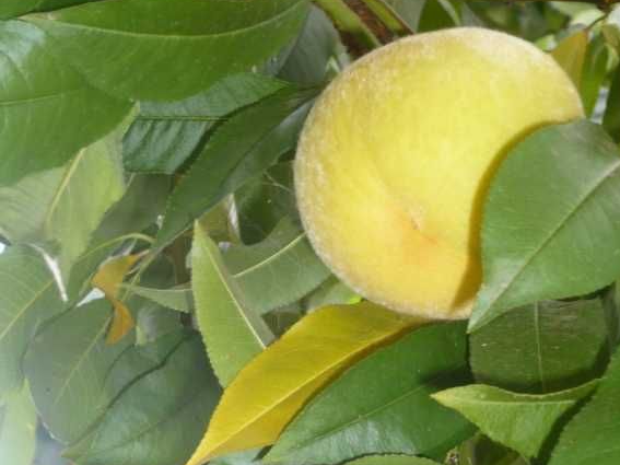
**Range to the yellowing leaf at (293,375)? Use inches. Number only.**
19.8

**Which lies at a shorter distance from the camera: the spot at (404,256) or the spot at (121,431)?**
spot at (404,256)

**please estimate depth for the yellow peach at (420,161)
Use inches. Number only.**
18.4

**how far between the yellowing leaf at (293,375) and the yellow peach at (420,161)
Use inches. Number only.**
2.8

**Depth to the spot at (180,364), please. Use inches. Number only.**
22.9

**Estimate the distance from the camera to the spot at (50,321). Use inches. Number only.**
23.7

